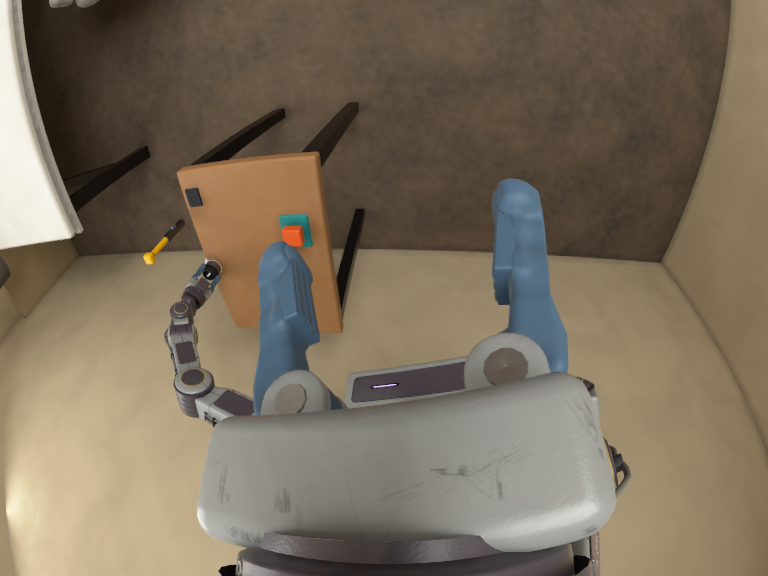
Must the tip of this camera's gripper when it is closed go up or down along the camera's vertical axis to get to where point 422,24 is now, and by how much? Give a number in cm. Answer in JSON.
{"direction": "up", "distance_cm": 104.0}

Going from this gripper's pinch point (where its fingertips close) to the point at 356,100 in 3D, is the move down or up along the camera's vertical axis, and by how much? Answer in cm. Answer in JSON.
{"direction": "up", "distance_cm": 79.2}

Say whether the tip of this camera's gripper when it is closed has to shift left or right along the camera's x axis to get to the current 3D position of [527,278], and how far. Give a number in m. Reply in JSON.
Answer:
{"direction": "right", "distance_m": 0.032}

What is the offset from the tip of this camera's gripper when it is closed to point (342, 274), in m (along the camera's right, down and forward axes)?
(-0.160, -0.030, 1.120)

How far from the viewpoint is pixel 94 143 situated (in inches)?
52.99

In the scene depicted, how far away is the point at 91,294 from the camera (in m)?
1.583

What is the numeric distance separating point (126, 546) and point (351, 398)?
3.431 feet

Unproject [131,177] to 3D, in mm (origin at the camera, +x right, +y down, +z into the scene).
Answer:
(-1529, -669, 1520)

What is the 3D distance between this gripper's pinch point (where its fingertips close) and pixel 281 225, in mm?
754

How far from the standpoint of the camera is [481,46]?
1071mm

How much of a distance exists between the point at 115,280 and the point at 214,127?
1.237m

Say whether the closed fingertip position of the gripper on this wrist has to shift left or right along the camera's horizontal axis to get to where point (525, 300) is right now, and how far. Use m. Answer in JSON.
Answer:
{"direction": "right", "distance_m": 0.030}

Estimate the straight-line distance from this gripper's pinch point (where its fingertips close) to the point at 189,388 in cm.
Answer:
60.1

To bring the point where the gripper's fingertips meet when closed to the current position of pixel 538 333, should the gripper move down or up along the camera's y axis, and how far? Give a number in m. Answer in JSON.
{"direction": "down", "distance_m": 0.031}

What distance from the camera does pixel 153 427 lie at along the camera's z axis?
983 millimetres

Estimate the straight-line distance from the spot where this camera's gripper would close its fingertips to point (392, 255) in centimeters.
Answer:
164.1

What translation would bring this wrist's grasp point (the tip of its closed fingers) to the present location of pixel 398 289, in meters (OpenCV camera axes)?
(0.064, 0.028, 1.429)

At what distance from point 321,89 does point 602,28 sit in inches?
51.25

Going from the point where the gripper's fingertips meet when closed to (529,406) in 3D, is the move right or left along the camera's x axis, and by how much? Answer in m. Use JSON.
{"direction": "right", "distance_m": 0.017}

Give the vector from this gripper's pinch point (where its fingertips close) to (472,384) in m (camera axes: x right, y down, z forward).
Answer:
(0.014, 0.040, -0.058)
